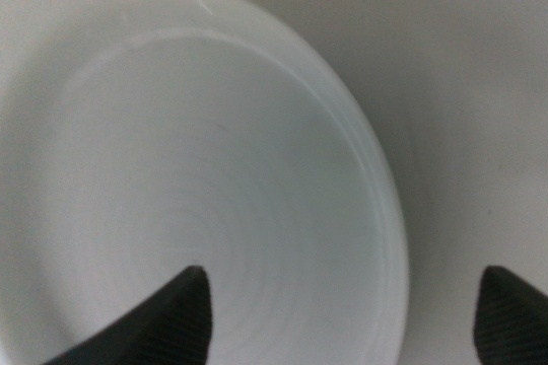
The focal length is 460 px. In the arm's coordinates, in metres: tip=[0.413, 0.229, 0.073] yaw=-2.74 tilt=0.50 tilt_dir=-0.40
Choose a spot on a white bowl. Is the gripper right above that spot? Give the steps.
White bowl: at (189, 153)
Where the gripper would land: (391, 264)
Error right in the image ≈ -0.078 m
Error up in the image ≈ 0.043 m
Image right, in the arm's axes = (cos(yaw), sin(yaw)) = (cos(-2.74), sin(-2.74)) = (-0.920, -0.391)
Image up, in the arm's axes = (-sin(yaw), cos(yaw)) = (0.391, -0.920)
Move = error right × image right + error up × image up = -0.078 × (-0.920, -0.391) + 0.043 × (0.391, -0.920) = (0.089, -0.009) m
New position = tip + move = (0.413, 0.229) + (0.089, -0.009) = (0.502, 0.220) m
Distance to move = √(0.089² + (-0.009)²) = 0.089 m
Lined up (within 0.02 m)? 0.089 ≥ 0.02, so no
